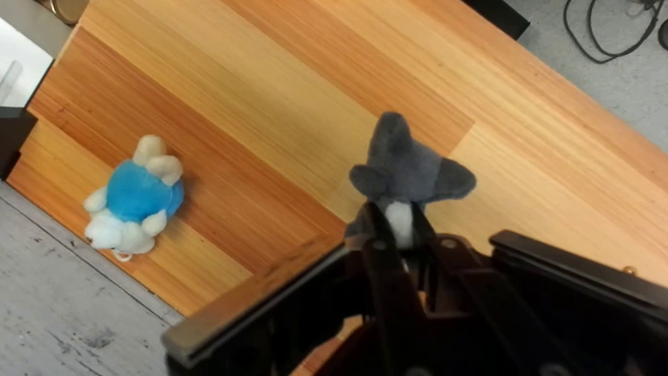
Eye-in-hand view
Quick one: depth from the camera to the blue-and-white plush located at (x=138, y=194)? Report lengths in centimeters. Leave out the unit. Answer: 21
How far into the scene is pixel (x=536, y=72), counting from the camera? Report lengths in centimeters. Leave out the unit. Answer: 22
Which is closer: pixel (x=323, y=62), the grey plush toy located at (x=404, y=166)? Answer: grey plush toy located at (x=404, y=166)
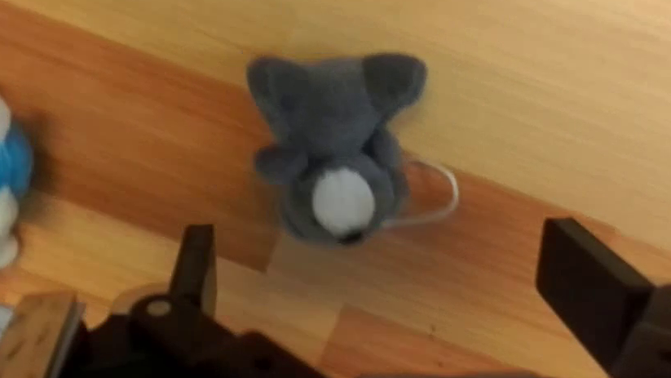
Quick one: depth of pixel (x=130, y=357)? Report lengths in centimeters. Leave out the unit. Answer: 11
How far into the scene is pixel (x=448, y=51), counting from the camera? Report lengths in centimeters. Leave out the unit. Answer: 20
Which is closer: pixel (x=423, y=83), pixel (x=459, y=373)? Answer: pixel (x=423, y=83)
